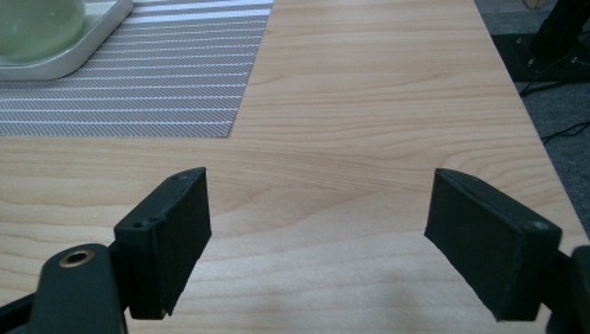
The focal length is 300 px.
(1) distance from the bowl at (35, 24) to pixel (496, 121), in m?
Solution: 0.344 m
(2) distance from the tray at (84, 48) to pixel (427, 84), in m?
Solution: 0.278 m
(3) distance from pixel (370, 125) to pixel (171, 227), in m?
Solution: 0.142 m
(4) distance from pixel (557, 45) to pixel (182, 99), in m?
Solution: 1.408 m
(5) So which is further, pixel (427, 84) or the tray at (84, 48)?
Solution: the tray at (84, 48)
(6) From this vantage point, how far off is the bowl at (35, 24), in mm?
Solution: 241 mm
